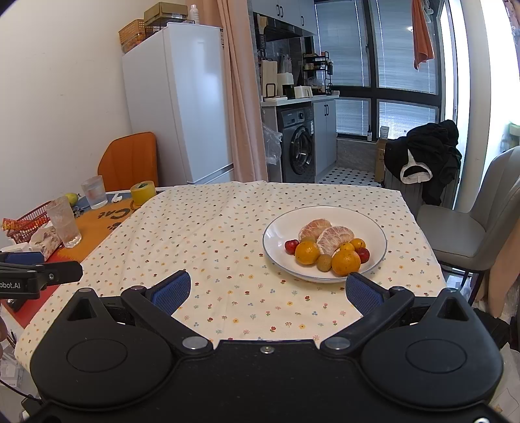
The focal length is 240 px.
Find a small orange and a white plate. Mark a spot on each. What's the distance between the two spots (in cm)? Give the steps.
Small orange: pixel (307, 252), depth ≈ 36.6 cm
White plate: pixel (286, 226), depth ≈ 44.7 cm
Offset in the image plane ≈ 4.4 cm
Depth offset = 44.7 - 36.6 = 8.1 cm
Distance = sqrt(offset in the image plane^2 + depth offset^2) = sqrt(4.4^2 + 8.1^2) = 9.2 cm
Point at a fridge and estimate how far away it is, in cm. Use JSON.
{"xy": [174, 76], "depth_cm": 94.0}
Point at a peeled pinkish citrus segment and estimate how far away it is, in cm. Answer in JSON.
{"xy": [333, 237], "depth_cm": 41.0}
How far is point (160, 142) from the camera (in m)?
1.185
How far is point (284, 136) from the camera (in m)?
1.795
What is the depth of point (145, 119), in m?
1.178
